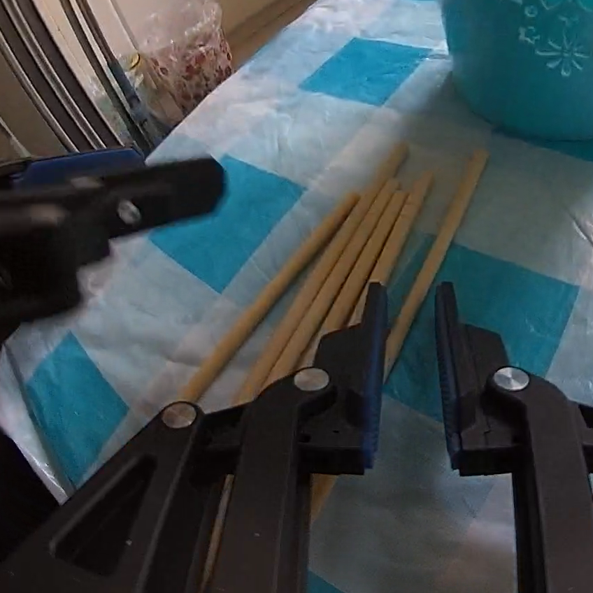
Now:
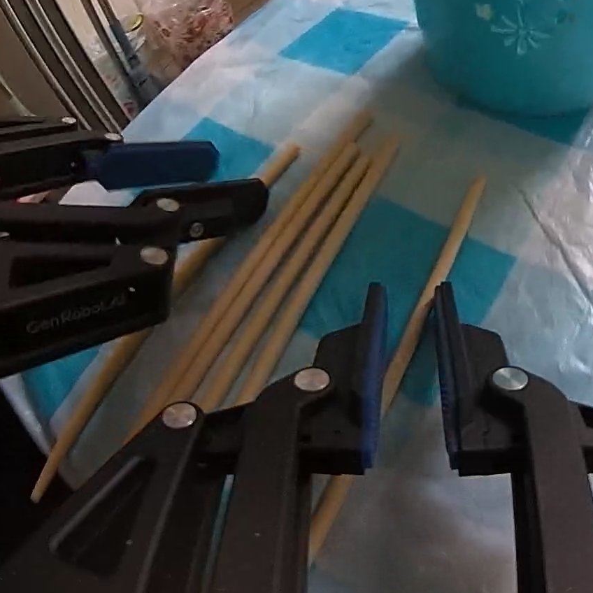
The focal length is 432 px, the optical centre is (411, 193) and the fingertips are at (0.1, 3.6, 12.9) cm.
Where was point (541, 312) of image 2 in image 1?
out of view
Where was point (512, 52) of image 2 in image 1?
[555, 75]
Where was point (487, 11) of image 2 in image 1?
[531, 34]
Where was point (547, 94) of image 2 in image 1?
[587, 116]
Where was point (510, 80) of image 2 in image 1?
[550, 105]
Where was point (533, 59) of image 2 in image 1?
[575, 81]
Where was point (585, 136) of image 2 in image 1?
out of view
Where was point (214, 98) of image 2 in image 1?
[233, 136]
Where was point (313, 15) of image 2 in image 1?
[330, 46]
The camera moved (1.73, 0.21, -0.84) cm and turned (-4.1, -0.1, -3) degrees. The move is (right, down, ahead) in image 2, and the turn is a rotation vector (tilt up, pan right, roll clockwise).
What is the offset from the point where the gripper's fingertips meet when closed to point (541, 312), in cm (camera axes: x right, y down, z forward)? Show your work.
Match in image 1: out of view, so can't triangulate
Depth ≈ 12.2 cm
Right of the camera ≈ 3.9 cm
Down from the camera ≈ 3.6 cm
From the fingertips = (right, down, depth) - fingertips = (3.9, 3.6, 12.2) - (0.1, 3.6, 12.9) = (3.8, 0.0, -0.7) cm
If I closed now, would that point be between the fingertips? maybe
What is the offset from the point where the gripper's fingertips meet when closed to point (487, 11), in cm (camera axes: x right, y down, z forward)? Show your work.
Match in image 1: (531, 34)
Lens distortion: large, but it mostly cancels out here
With the camera's turn undone = (531, 34) rotated by (4.1, 0.1, 3) degrees = (545, 5)
Parallax in x = 545 - 487 = 58 px
Pixels from centre = 545 - 411 = 134 px
Depth = (focal length * move right - pixels from centre * move ahead) / parallax = (432 * 1.73 - 134 * (-0.84)) / 58 = (747.36 - (-112.56)) / 58 = 859.92 / 58 = 14.8 cm
Right of the camera ≈ 2.8 cm
Down from the camera ≈ -6.7 cm
From the fingertips = (right, down, depth) - fingertips = (2.8, -6.7, 14.8) - (0.1, 3.6, 12.9) = (2.7, -10.3, 1.9) cm
If I closed now, would that point be between the fingertips? no
